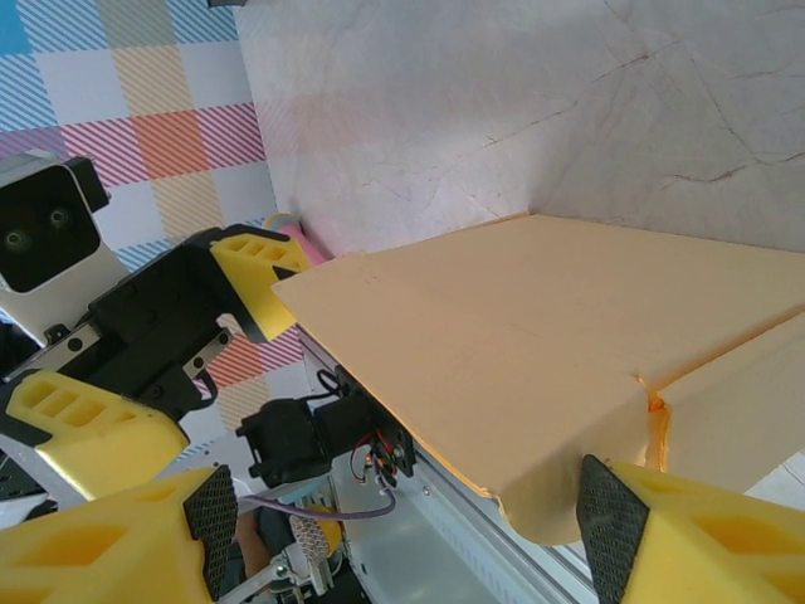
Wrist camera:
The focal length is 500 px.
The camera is 17.9 centimetres above the table.
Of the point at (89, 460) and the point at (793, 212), the point at (89, 460) is higher.
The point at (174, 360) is 18.7 centimetres above the table.
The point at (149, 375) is 19.9 centimetres above the table.
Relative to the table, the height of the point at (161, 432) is 19.4 centimetres.
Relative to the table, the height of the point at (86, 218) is 20.2 centimetres.
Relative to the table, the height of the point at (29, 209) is 21.8 centimetres.
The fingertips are 15.1 centimetres off the table.
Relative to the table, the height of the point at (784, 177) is 0.0 centimetres.
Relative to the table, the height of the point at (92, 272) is 20.8 centimetres.
